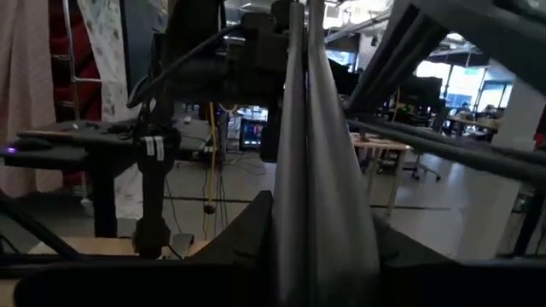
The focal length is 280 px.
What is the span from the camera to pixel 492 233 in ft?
1.00

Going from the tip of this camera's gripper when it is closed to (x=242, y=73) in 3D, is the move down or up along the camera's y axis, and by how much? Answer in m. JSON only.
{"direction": "up", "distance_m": 0.103}

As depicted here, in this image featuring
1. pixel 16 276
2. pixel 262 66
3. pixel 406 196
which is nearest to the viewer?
pixel 262 66

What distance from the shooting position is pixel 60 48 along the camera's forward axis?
1.78 meters

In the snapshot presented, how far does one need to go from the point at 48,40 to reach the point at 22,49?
5.80 inches

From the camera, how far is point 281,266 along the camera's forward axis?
0.06m

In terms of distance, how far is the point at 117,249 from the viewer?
812 millimetres

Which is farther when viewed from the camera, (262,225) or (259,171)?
(259,171)

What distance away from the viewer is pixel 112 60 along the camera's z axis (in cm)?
209.7

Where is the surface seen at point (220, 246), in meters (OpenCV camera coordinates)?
(-0.013, 0.021, 0.062)

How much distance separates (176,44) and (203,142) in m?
0.81

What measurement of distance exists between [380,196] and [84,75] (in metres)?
3.19

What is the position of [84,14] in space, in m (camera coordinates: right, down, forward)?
(-1.299, -0.934, 1.828)

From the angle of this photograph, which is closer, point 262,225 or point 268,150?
point 262,225

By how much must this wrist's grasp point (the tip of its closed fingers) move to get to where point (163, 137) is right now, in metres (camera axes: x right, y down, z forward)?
(-0.261, -0.053, 0.496)

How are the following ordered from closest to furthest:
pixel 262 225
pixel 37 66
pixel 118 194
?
pixel 262 225, pixel 118 194, pixel 37 66

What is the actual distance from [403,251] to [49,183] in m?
2.48

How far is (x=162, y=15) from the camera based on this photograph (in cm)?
108.8

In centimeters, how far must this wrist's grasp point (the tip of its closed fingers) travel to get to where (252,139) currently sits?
418.8

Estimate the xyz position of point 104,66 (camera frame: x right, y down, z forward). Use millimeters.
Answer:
(-1263, -634, 1995)

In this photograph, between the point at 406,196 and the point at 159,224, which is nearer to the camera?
the point at 159,224

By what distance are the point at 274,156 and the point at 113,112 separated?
216.8 cm

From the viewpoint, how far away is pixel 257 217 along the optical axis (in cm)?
7.8

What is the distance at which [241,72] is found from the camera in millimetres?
293

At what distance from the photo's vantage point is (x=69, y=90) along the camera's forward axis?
6.101 feet

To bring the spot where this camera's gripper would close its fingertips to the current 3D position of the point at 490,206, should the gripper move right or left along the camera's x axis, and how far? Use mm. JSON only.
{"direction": "right", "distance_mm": 226}

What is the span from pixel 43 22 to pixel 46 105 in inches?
19.83
